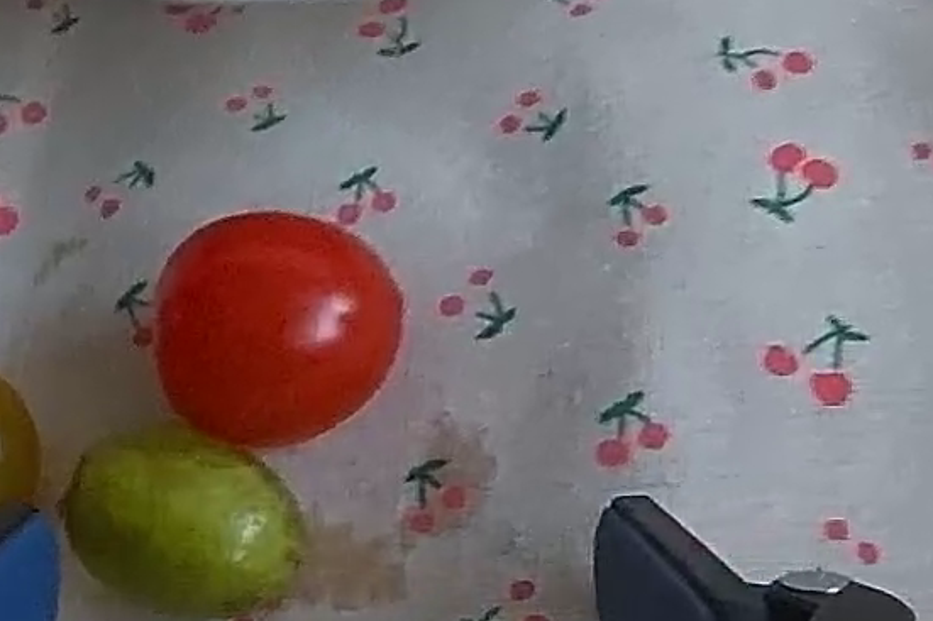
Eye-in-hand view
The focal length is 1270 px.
the red tomato - width (millimeters)	38
